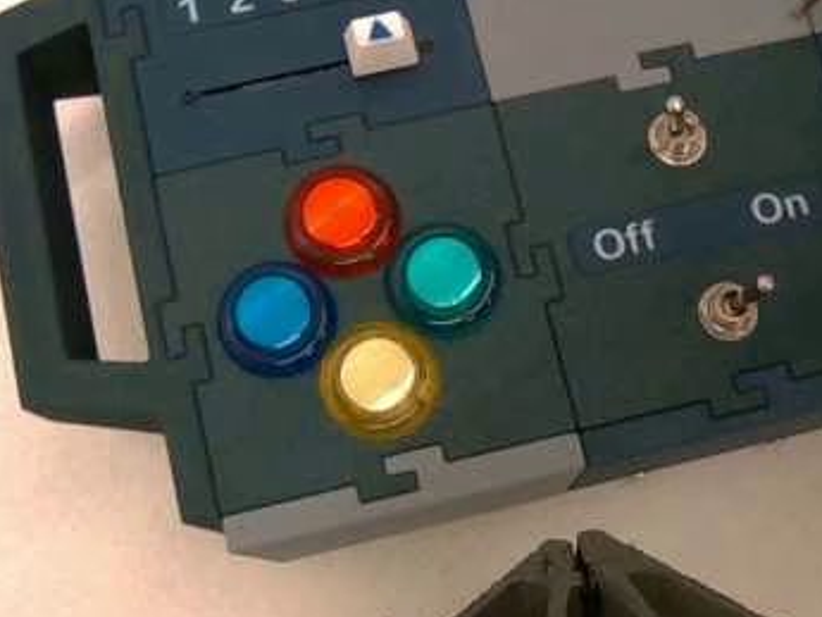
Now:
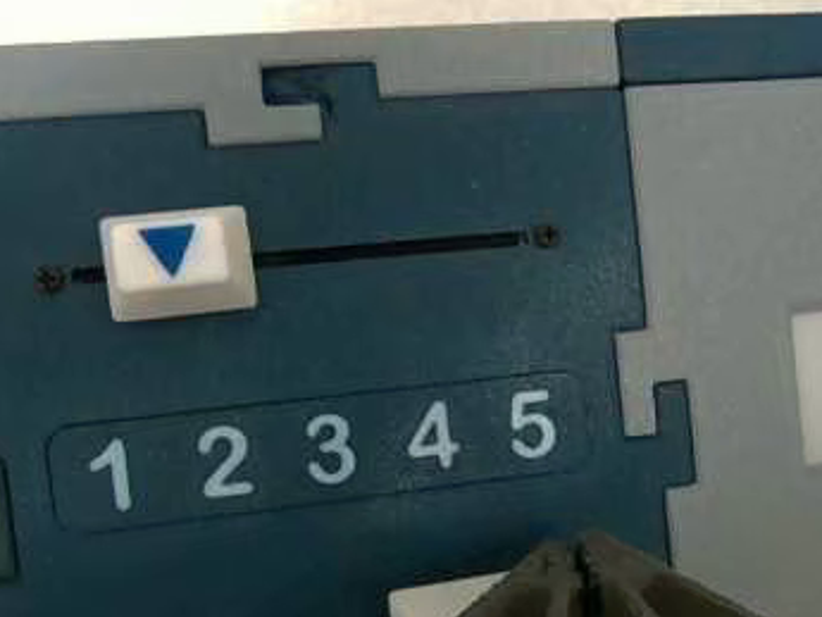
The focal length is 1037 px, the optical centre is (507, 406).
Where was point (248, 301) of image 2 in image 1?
out of view
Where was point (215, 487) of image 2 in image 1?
[236, 8]
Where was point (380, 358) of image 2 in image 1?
out of view
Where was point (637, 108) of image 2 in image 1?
out of view
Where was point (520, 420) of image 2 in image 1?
out of view
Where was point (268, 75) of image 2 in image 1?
out of view
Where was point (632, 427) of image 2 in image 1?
out of view
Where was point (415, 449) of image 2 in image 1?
out of view
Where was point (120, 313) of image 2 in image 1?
out of view
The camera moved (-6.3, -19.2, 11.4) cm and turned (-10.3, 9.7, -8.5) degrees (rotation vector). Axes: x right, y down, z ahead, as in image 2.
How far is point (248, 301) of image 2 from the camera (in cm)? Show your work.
Match in image 1: out of view, so can't triangulate
Depth by eye ~ 13.9 cm
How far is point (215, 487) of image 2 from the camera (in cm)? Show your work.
Match in image 1: (236, 8)
Lens distortion: small
Without the rotation = (236, 8) rotated by (10.3, -9.7, 8.5) degrees = (89, -315)
Parallax in y = -315 - 487 = -802 px
Pixels from centre = -315 - 406 = -721 px
Depth = (focal length * move down - pixels from centre * move ahead) / parallax = (1037 * (-19.2) - (-721) * 11.4) / (-802) = (-19910.4 - (-8219.4)) / (-802) = -11691 / (-802) = 14.6 cm
